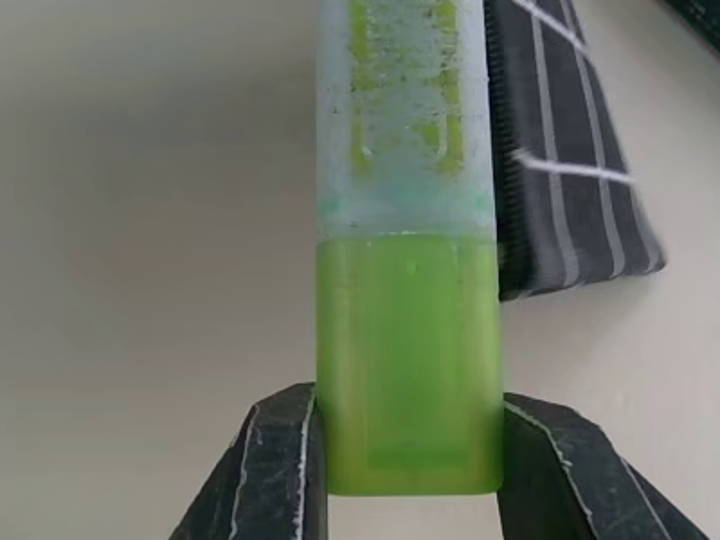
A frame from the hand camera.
depth from camera for the spot at pixel <411, 94>
A rough figure will do. Tell me briefly. 0.10 m from the camera.
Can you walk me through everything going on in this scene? Two dark gripper fingers reach in from the bottom, on either side of a bright green object with a cloudy, scuffed translucent section above it. Behind it on a pale surface lies a dark fabric item crossed by light lines. A bit of something dark also peeks in at the top right corner.
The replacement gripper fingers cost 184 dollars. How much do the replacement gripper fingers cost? 184 dollars
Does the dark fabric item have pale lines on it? Yes, it does.
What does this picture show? It shows a close-up of a green and translucent marker-like object between two dark gripper fingers, with a dark lined fabric item on a pale surface behind it.
